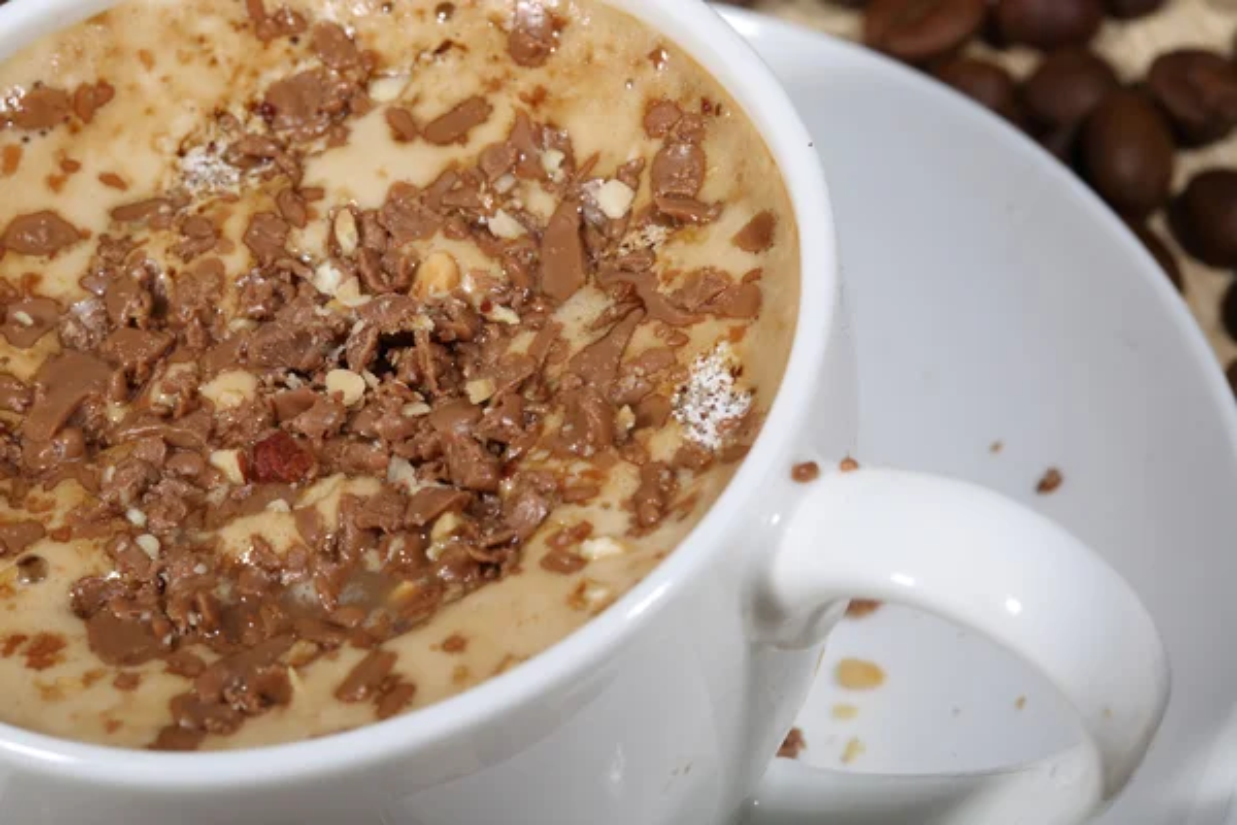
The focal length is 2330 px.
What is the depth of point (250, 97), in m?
0.159
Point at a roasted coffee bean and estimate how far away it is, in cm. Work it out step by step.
Location: (1128, 153)
Endpoints: (1118, 91), (1141, 215)
Apparent span = sqrt((1141 - 1118)^2 + (215 - 91)^2) = 126 px
True span: about 1.1 cm
Distance from the camera = focal length * true span / apparent span = 2330 * 1.1 / 126 = 20.3 cm
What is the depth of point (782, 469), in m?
0.133
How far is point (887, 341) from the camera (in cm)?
17.8
